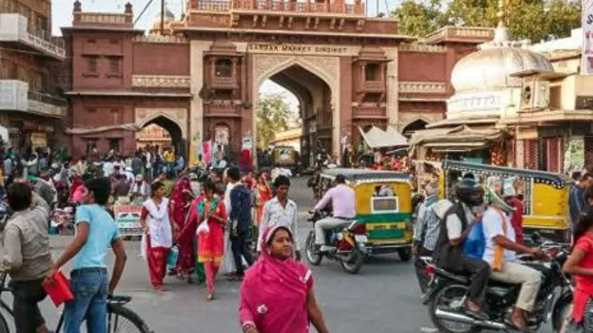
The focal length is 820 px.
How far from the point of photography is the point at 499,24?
2929 centimetres

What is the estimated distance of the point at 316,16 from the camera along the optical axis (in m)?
37.9

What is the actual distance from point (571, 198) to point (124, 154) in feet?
87.2

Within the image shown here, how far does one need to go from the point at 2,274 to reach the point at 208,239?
448cm

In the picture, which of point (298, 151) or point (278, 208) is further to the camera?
point (298, 151)

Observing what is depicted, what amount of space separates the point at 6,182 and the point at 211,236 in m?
16.0

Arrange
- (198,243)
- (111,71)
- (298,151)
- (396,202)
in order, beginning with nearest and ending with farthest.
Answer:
(198,243) → (396,202) → (111,71) → (298,151)

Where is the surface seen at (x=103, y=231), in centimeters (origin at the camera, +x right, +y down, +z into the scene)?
(-127, 43, 535)

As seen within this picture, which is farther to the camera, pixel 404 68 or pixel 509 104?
pixel 404 68

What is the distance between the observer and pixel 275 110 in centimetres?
7790

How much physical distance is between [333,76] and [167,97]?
775 cm

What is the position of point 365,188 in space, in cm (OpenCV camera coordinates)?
(107, 33, 1279)

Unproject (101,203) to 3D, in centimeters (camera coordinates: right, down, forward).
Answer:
(-132, 25, 548)

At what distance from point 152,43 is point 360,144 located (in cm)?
1058

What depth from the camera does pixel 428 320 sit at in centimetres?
820

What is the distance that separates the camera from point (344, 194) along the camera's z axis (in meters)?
12.1

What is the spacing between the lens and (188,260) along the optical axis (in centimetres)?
1087

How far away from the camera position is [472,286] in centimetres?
714

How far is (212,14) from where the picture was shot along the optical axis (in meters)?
37.5

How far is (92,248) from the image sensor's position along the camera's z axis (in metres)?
5.21

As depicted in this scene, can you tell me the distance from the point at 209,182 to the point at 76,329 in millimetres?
5307

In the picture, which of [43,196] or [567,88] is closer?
[43,196]

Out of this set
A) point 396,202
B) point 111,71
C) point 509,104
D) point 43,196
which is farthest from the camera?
point 111,71
